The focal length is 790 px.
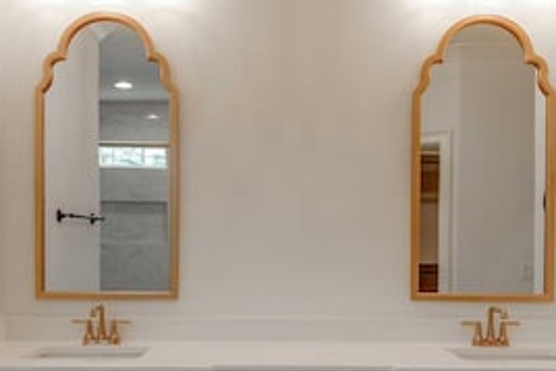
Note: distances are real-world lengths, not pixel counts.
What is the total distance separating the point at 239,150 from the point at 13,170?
0.90 m

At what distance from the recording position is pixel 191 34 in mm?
3191

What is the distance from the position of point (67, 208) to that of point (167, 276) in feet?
1.57

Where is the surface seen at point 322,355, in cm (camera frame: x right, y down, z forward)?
(16, 60, 275)

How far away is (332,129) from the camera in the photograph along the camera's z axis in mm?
3170

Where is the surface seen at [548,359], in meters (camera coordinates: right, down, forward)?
(1.02, 0.66, 2.94)

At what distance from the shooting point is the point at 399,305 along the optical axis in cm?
311

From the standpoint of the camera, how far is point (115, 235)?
10.2 feet

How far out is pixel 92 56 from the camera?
10.4ft

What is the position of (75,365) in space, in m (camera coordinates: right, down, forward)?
(-0.65, 0.58, 2.48)

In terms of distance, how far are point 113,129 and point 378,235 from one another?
112 cm

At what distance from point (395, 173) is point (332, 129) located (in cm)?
30

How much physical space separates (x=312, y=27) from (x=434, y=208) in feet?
2.82

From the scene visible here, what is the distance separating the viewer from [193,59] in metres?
3.18

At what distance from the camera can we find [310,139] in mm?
3163

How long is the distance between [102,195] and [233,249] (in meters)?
0.55

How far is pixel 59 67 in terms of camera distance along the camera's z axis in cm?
317

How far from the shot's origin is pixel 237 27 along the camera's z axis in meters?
3.19
